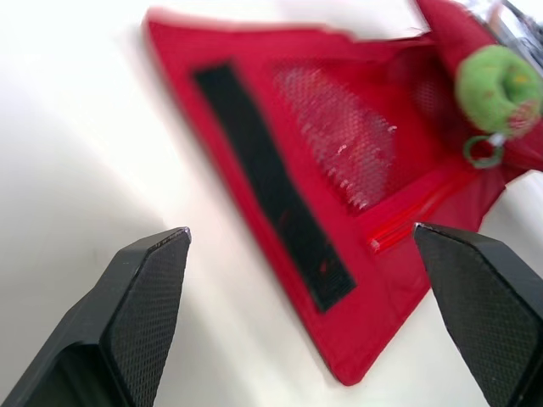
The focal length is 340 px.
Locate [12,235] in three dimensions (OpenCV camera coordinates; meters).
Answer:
(-0.068, 0.008, 0.085)

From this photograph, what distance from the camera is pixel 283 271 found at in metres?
0.126

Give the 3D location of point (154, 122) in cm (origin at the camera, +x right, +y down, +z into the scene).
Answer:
(-4.4, -3.1, 12.1)

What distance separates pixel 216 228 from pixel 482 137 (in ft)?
0.643

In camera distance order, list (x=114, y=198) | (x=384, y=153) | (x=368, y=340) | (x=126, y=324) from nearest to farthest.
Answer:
1. (x=126, y=324)
2. (x=114, y=198)
3. (x=368, y=340)
4. (x=384, y=153)

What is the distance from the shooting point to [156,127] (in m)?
0.120

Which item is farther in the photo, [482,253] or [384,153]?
[384,153]

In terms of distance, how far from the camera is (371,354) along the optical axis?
13.0 cm

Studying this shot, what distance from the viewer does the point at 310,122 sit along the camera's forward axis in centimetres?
15.6

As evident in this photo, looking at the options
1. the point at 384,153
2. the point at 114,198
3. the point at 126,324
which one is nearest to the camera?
the point at 126,324

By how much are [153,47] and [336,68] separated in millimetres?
101

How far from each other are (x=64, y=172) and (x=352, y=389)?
124 millimetres

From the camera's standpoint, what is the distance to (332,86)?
17.7 centimetres

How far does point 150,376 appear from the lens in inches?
2.75

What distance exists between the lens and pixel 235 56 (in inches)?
5.64

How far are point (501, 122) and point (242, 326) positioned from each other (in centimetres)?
19.9

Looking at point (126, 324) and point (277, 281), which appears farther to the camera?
point (277, 281)

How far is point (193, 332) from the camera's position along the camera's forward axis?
3.99 inches

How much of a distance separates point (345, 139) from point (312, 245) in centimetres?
6.3

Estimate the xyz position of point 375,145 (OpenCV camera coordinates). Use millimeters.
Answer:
(54, -33, 179)

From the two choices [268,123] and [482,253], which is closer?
[482,253]

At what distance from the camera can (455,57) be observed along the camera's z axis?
0.201 meters
